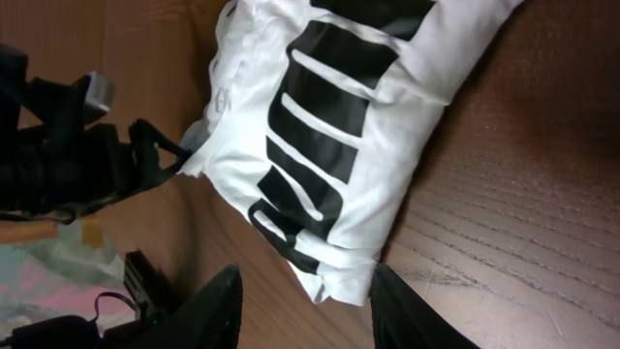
the white cloth @ (401, 88) lateral position vs fingertips - Right: 0.043 m
remaining stroke from the gripper tips to the white cloth @ (401, 88) - 0.077 m
the white cloth @ (401, 88) above/below tool axis (wrist cam) - Up: 0.046 m
